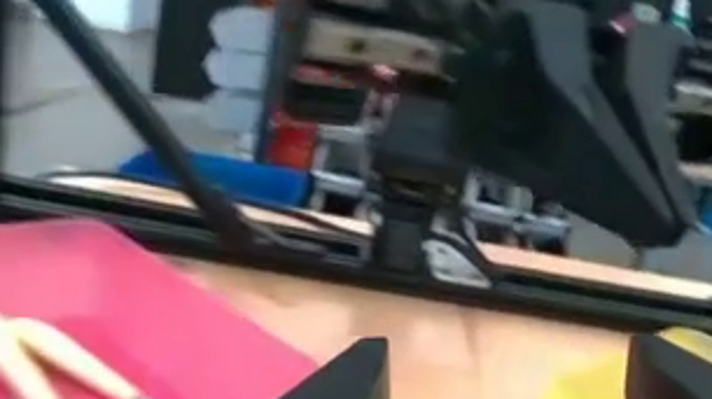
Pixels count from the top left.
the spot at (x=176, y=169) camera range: 25.0 inches
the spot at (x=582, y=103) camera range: 8.3 inches
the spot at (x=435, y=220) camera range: 26.4 inches
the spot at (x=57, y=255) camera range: 19.6 inches
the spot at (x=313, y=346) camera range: 21.4 inches
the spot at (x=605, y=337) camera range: 25.5 inches
